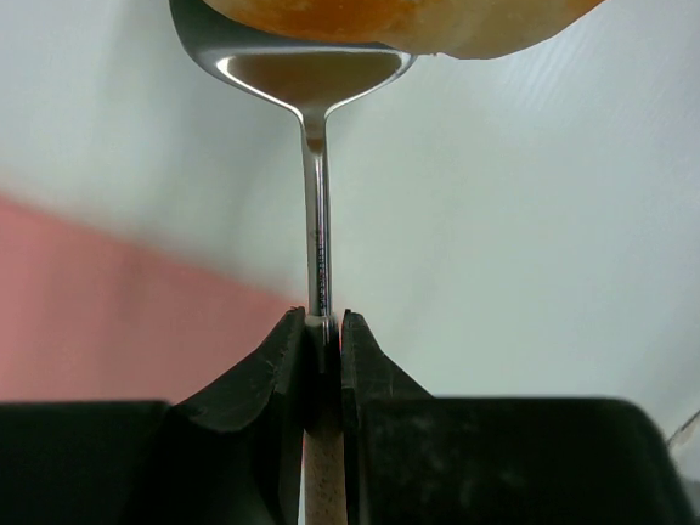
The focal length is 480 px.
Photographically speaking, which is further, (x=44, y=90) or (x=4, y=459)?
(x=44, y=90)

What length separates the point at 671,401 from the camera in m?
0.377

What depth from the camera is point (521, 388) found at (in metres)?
0.349

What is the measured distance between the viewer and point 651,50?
254 mm

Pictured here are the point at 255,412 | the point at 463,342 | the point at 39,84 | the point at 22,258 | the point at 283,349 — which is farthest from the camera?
the point at 463,342

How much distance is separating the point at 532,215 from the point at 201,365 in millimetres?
226

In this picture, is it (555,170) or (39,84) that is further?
(555,170)

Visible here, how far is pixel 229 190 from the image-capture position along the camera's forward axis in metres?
0.255

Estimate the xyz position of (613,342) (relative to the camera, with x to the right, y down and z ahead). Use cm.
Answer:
(19.0, 5.7, 34.1)

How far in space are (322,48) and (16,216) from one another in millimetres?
216

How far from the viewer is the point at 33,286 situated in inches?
10.39

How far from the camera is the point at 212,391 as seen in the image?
8.5 centimetres

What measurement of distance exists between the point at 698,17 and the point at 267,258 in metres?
0.264

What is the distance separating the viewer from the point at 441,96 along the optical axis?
0.819ft

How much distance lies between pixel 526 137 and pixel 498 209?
0.043 m

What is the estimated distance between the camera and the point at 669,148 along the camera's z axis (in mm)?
280

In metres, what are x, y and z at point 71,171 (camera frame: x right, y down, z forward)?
(-0.142, -0.046, 0.241)

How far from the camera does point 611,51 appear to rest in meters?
0.251

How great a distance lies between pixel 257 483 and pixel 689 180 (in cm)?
32.8

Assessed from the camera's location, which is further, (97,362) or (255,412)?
(97,362)

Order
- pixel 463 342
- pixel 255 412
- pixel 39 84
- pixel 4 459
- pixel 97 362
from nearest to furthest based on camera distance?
pixel 4 459, pixel 255 412, pixel 39 84, pixel 97 362, pixel 463 342

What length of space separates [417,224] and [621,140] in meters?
0.127

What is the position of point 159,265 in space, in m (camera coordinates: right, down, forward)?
(-0.108, 0.002, 0.269)
